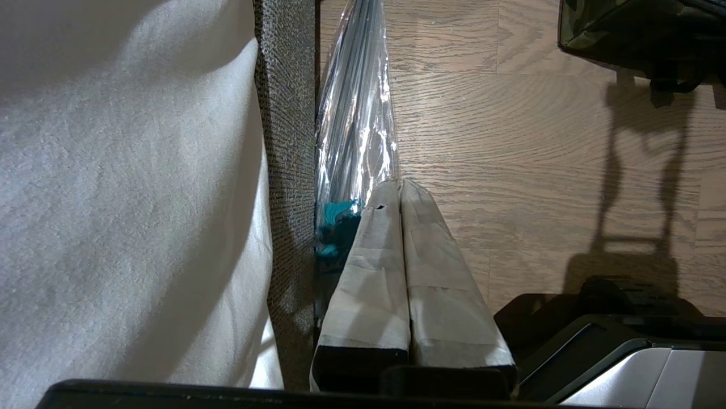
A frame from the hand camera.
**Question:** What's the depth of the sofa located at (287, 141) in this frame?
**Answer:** ~29.1 centimeters.

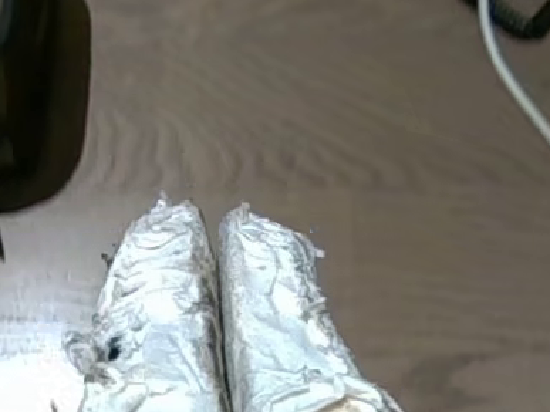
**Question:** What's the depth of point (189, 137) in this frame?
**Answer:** ~72.0 centimeters.

